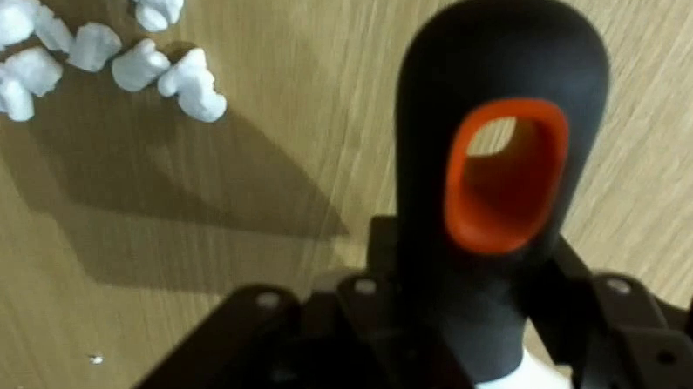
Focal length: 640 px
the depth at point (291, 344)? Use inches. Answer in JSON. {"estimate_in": 4.5}
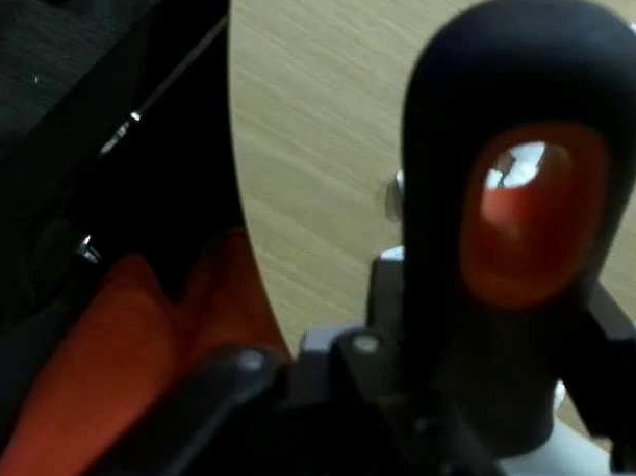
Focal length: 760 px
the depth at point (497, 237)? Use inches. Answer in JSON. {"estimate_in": 4.9}
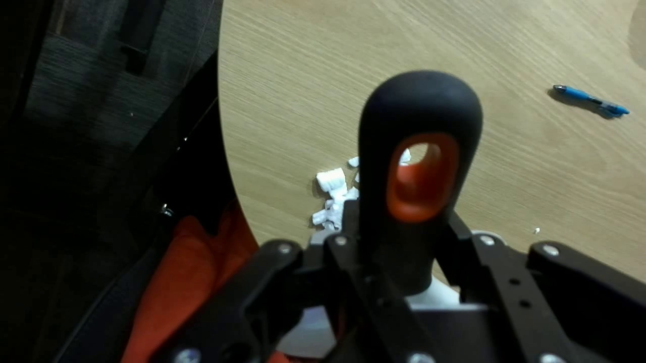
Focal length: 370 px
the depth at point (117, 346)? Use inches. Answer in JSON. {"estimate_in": 15.6}
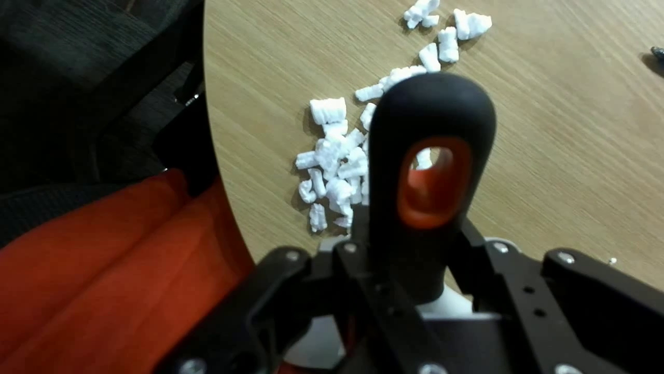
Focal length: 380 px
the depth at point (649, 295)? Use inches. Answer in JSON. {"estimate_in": 4.0}
